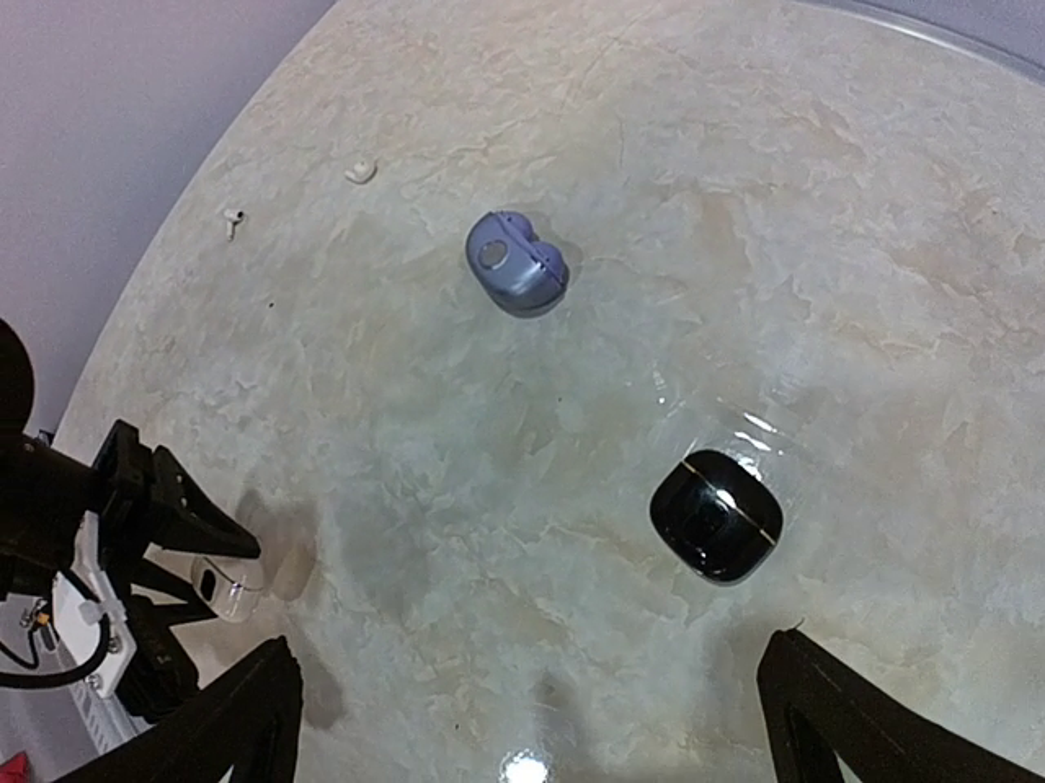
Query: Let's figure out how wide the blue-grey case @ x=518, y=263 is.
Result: About 39mm.
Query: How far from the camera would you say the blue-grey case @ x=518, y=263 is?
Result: About 277mm.
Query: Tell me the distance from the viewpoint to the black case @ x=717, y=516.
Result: About 209mm.
